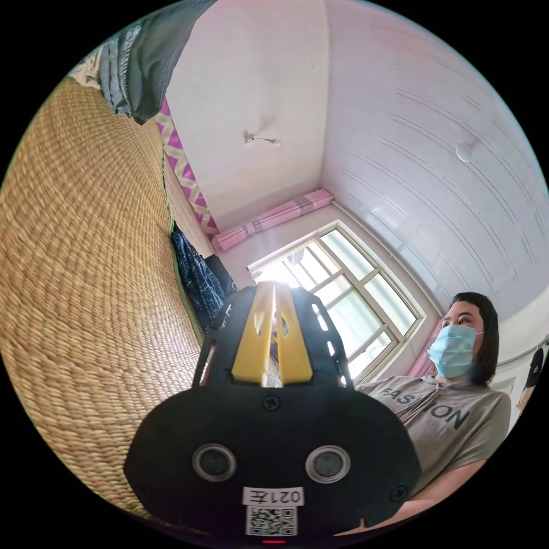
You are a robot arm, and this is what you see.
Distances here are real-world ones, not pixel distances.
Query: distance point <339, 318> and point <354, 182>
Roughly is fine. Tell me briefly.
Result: Estimated: 2.6 m.
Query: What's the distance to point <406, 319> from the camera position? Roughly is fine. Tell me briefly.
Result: Estimated at 2.5 m.
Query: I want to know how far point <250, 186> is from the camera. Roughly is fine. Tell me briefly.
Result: Depth: 2.6 m.
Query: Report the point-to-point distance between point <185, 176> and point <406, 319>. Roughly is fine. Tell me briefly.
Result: Approximately 4.6 m.
